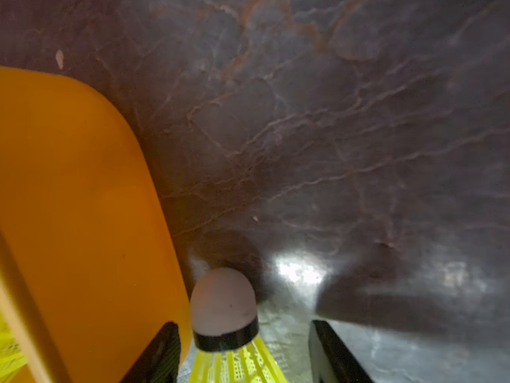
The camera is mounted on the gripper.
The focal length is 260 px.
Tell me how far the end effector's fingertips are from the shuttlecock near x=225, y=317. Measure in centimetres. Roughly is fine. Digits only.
1
